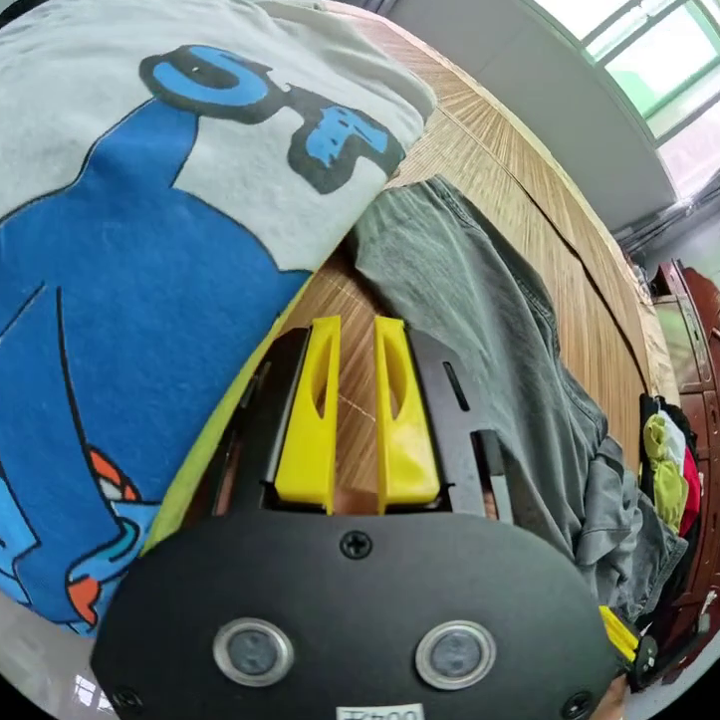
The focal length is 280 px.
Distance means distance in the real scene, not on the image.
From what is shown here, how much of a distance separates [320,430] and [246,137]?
0.106 metres

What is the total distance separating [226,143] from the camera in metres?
0.074

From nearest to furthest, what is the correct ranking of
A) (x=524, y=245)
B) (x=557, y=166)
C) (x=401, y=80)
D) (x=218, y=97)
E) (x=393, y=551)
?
1. (x=393, y=551)
2. (x=218, y=97)
3. (x=401, y=80)
4. (x=524, y=245)
5. (x=557, y=166)

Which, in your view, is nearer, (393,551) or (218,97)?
(393,551)

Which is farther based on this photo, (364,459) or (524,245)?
(524,245)

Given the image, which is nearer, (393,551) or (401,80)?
(393,551)

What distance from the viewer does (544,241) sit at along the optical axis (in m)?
0.487

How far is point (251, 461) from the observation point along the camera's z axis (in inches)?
2.72

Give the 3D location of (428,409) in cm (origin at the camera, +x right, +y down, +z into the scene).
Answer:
(2.1, 1.5, 8.4)

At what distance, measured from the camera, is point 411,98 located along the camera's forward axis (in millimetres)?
163

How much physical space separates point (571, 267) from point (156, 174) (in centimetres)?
75.4

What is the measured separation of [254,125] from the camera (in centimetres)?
8.0

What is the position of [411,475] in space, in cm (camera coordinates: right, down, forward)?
(1.3, 3.0, 6.9)

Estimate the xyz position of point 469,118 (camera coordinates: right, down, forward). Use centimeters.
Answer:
(30.2, -63.5, 54.2)

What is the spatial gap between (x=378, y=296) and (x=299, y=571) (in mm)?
215

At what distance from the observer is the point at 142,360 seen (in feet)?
0.196

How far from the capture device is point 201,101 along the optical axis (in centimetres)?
6.9

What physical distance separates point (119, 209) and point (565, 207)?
1109 mm

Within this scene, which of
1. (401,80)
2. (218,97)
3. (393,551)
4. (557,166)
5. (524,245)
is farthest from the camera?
(557,166)

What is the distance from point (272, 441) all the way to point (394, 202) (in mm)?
294

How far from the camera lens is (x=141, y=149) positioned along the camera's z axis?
0.190 feet

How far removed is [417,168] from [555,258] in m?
0.379

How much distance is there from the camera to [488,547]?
4.9 cm
